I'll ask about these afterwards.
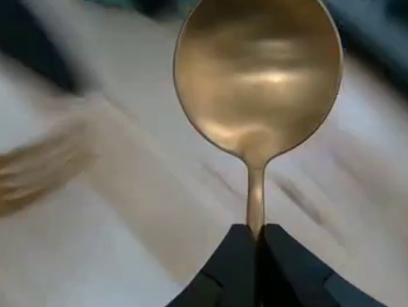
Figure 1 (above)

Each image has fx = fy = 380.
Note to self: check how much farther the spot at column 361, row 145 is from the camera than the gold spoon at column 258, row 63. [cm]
13.2cm
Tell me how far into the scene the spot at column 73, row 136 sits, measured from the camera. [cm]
18.6cm
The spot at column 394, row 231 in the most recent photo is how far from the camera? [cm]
20.7cm
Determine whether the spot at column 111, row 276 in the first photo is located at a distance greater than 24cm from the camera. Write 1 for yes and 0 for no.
0
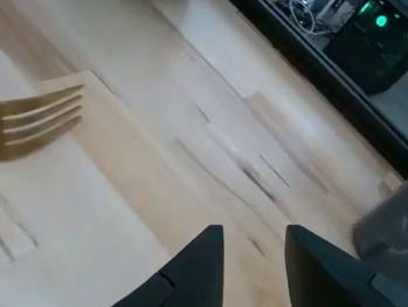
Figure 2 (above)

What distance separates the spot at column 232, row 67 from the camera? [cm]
29.8cm
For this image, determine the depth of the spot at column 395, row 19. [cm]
218.7cm
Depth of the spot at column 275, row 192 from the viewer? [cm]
23.2cm
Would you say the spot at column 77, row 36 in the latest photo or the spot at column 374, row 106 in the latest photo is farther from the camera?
The spot at column 374, row 106 in the latest photo
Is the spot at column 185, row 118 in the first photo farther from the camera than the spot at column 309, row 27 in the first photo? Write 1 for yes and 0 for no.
1
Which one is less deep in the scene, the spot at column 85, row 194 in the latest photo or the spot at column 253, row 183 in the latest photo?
The spot at column 85, row 194 in the latest photo
